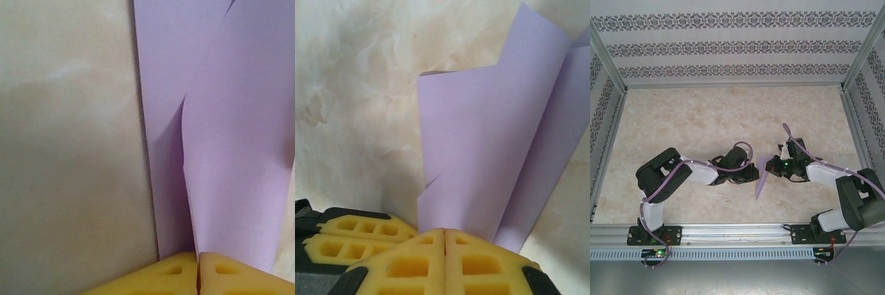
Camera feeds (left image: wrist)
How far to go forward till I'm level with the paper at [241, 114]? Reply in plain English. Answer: In the pointing direction, the distance still to close between the jaws and the paper at [241, 114] is 2 centimeters.
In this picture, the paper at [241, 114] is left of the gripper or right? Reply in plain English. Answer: The paper at [241, 114] lies to the gripper's right.
